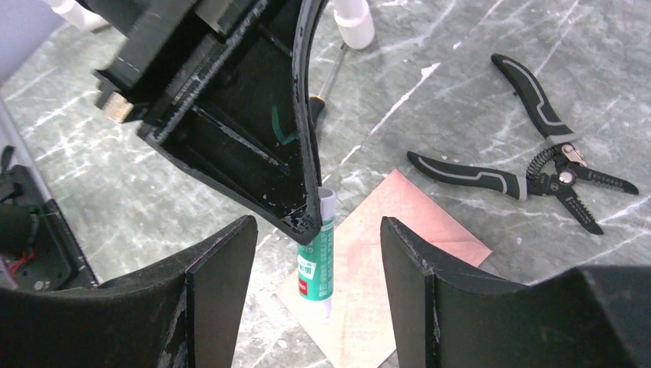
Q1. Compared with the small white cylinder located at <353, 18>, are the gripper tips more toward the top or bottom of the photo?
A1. bottom

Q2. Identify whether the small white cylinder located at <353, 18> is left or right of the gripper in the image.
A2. right

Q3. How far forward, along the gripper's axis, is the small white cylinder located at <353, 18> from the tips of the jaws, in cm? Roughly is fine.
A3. 24 cm

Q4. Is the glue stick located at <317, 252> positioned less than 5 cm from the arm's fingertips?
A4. yep

